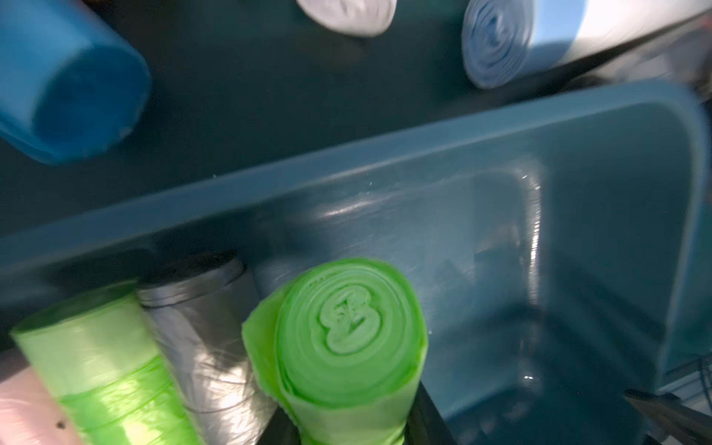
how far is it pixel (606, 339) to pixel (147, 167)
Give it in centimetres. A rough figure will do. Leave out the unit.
28

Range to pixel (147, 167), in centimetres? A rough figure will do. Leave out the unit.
12

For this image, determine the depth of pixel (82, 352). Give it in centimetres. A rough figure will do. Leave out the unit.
9

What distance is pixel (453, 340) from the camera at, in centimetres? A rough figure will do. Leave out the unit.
19

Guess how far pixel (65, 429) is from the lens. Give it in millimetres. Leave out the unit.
103

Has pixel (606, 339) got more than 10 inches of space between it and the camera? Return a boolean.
False

